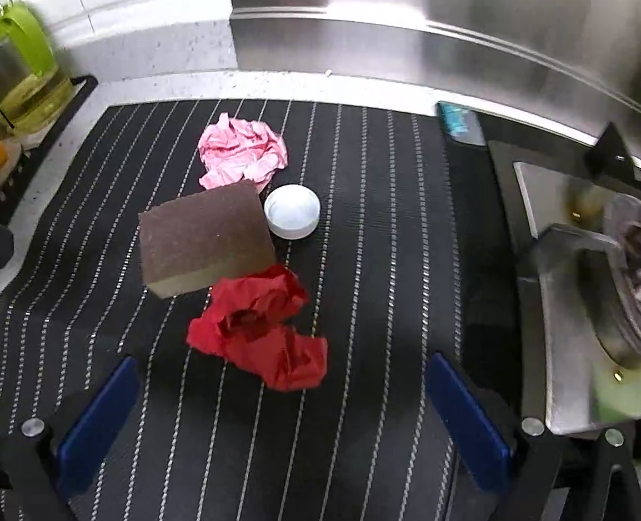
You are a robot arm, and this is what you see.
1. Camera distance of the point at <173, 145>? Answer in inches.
Approximately 9.2 in
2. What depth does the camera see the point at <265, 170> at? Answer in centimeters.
Approximately 19.5 cm
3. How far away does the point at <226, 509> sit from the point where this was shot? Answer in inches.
Approximately 5.2 in
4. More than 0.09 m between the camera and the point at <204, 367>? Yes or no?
Yes
